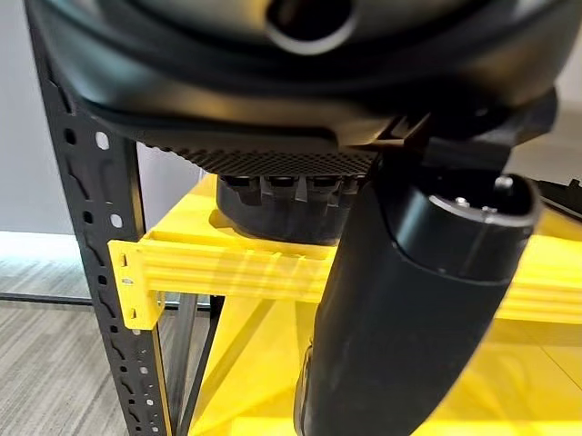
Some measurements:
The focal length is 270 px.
**What's the as-the-crow-flies distance from the point at (106, 156) to the point at (128, 367)? Give it in cm.**
26.0 cm

**Which one is more distant from the lens: the point at (58, 161) or the point at (258, 94)?**
The point at (58, 161)

**How far from the point at (103, 135) is the point at (480, 245)? Give it in cm.**
26.3 cm

**Which of these two is further from the camera: the point at (128, 367), the point at (106, 156)?**
The point at (128, 367)

**Report the point-to-point distance between the point at (258, 94) and the point at (58, 161). Give it in cm.**
26.4 cm

